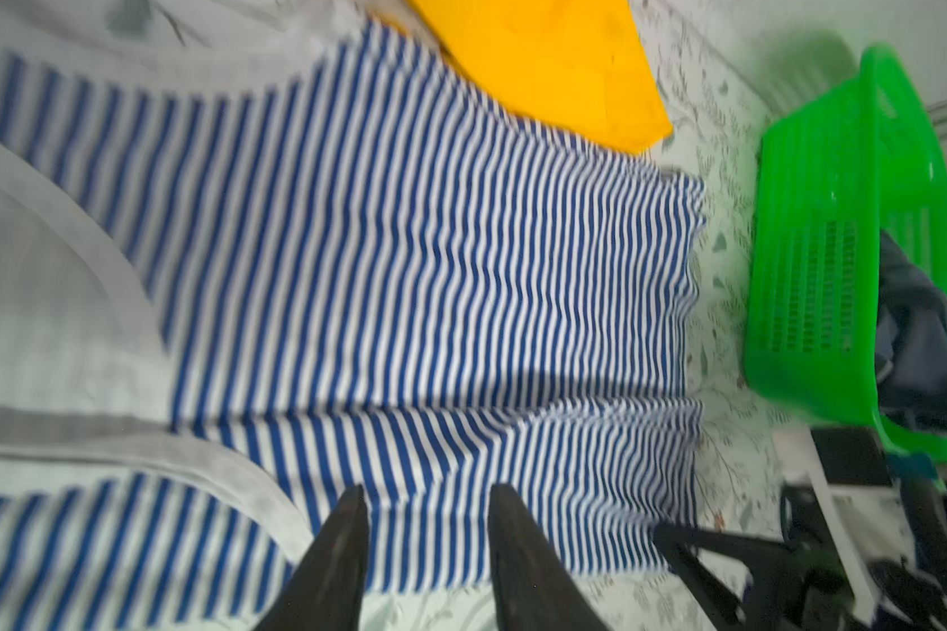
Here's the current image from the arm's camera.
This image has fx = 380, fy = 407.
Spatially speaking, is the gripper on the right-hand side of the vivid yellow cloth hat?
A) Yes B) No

B)

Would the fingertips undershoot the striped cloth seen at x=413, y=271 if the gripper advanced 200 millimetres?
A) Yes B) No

B)

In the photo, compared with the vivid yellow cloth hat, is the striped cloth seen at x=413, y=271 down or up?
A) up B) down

B)

